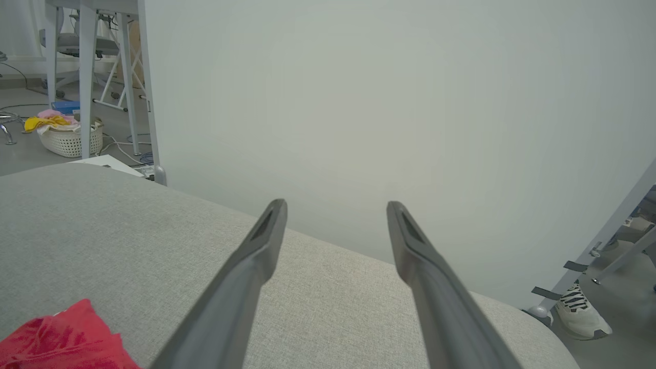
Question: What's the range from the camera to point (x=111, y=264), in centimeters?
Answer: About 32.9 cm.

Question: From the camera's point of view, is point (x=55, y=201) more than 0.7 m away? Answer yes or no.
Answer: no

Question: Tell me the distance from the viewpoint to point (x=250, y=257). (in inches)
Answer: I'd say 3.1 in.

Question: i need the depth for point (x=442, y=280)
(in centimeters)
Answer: About 6.9 cm from the camera.

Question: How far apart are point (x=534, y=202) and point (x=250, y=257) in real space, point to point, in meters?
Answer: Roughly 0.639 m in a straight line.

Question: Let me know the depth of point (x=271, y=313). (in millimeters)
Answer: Estimated at 315 mm.

